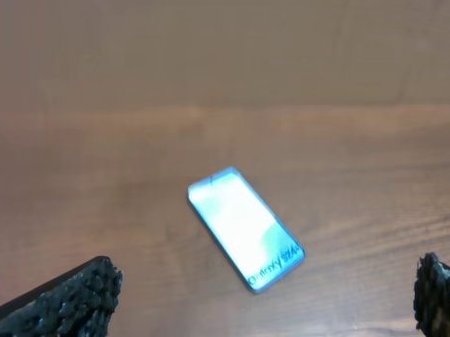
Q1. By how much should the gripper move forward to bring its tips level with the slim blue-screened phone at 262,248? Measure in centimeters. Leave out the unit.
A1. 21.3

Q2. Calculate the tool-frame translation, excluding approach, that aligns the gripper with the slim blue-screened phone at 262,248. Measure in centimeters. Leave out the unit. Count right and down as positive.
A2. -0.9, 17.8

